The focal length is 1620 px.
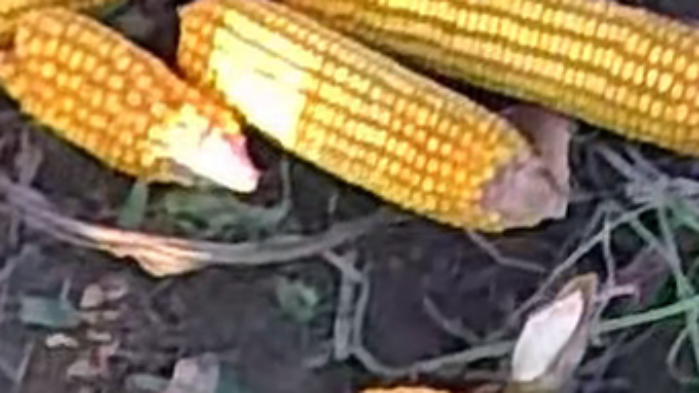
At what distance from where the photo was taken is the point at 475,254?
0.65 m

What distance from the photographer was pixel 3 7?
67.8cm

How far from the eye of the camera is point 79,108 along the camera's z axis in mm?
660

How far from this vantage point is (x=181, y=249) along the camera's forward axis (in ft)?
2.11

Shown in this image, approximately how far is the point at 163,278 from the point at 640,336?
189 millimetres

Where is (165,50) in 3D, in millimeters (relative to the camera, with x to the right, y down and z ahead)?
(-78, -62, 693)

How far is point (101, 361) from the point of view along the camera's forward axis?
0.63 metres

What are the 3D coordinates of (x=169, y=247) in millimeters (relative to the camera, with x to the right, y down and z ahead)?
(-71, 20, 641)

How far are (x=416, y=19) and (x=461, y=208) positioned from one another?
0.279ft

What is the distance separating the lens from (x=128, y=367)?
2.051 ft

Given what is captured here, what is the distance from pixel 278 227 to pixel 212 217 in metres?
0.03

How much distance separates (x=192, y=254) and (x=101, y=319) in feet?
0.14

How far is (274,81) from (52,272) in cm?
11.7

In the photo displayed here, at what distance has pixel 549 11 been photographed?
0.66m

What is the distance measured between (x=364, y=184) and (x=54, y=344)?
0.449ft

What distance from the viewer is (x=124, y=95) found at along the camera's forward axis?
0.65 m

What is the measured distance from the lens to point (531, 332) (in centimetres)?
58.9

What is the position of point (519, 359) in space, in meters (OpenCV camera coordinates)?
(0.063, 0.060, 0.599)
